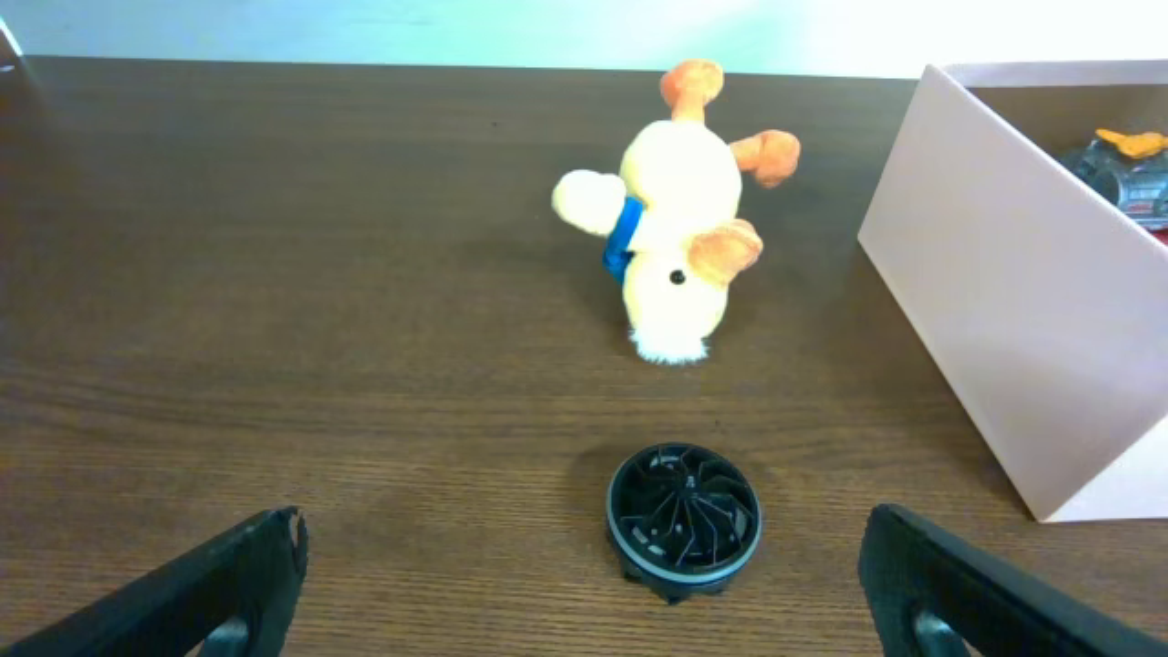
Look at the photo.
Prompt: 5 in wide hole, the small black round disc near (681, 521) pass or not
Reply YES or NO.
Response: YES.

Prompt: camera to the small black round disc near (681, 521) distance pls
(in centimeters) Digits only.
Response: 19.6

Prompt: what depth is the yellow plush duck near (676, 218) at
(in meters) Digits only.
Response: 0.270

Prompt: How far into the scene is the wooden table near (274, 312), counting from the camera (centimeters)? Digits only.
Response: 30.0

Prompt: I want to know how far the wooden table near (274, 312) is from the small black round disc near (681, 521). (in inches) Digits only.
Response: 9.0

